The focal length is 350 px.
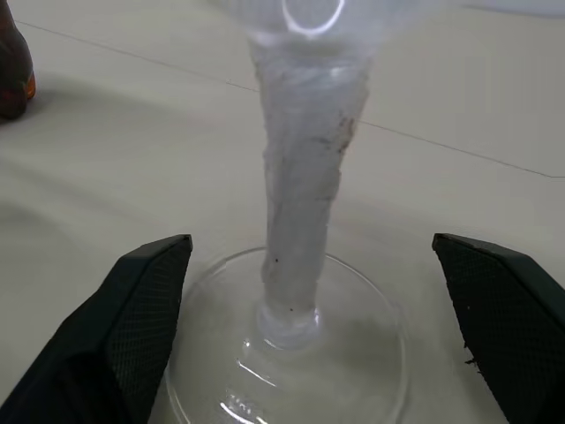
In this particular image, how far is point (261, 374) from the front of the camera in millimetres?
98

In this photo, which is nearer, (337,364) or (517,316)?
(517,316)

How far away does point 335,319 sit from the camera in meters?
0.109

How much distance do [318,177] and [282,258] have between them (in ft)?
0.081

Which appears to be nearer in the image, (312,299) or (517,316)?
(517,316)

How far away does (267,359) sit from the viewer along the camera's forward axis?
10.0cm

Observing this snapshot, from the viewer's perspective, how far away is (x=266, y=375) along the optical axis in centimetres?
9.7

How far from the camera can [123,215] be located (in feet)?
0.487

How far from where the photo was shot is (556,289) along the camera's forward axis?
65 millimetres

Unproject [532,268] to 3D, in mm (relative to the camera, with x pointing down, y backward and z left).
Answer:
(12, -70, -53)

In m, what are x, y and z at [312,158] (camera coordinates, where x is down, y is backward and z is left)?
(-0.010, -0.069, -0.007)

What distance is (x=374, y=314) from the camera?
0.111 metres

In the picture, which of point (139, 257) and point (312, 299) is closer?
point (139, 257)

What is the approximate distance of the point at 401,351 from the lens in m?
0.104

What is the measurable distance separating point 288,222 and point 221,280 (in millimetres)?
49

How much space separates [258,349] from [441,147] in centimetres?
15.6

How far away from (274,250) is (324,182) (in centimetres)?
2.4

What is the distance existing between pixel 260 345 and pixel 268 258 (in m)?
0.029

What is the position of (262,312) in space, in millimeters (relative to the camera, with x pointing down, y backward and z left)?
(32, -107, 4)

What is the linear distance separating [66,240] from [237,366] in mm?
90

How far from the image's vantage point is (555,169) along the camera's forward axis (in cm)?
18.5
